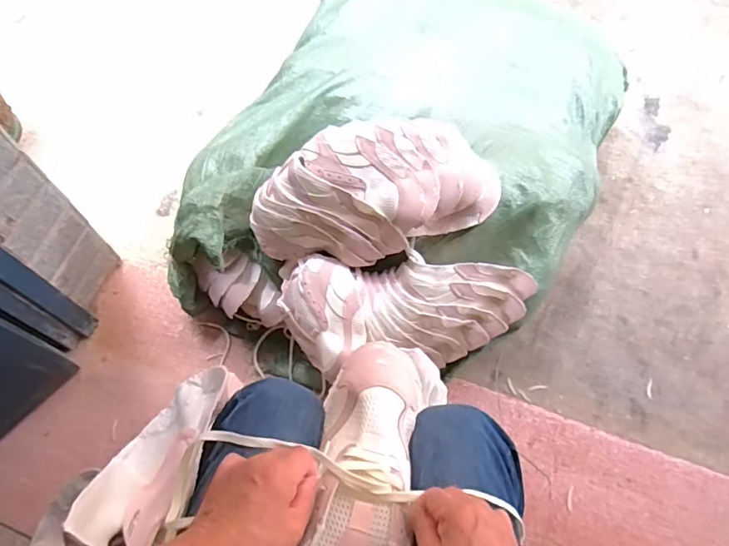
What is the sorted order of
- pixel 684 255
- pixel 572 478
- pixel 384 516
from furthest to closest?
pixel 684 255
pixel 572 478
pixel 384 516

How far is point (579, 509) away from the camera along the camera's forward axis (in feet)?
2.724

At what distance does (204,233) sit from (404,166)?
0.324 m

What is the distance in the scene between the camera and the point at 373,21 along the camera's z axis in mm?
1003

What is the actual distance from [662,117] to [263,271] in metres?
1.163

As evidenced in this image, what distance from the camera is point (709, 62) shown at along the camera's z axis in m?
1.485

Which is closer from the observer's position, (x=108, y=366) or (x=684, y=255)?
(x=108, y=366)

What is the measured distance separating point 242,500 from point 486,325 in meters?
0.525

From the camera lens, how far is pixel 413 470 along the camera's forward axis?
1.476ft

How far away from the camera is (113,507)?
516mm

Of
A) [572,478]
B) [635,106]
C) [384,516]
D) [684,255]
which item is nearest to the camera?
[384,516]

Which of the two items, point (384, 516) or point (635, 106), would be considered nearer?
point (384, 516)

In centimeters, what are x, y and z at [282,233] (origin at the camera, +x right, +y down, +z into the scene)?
(-12.9, -6.2, 77.7)

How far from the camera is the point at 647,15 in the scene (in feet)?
5.143

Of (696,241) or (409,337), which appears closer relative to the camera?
(409,337)

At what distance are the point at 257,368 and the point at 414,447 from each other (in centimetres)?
53.1

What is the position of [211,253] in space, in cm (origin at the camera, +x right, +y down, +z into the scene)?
(-23.7, -3.0, 76.6)

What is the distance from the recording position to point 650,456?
0.872 metres

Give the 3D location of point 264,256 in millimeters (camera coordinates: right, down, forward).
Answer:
(-172, -28, 845)

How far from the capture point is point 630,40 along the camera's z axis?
1523 millimetres

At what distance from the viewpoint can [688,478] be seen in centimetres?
85.5

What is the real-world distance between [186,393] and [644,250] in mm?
1018

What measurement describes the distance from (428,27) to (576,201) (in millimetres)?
468
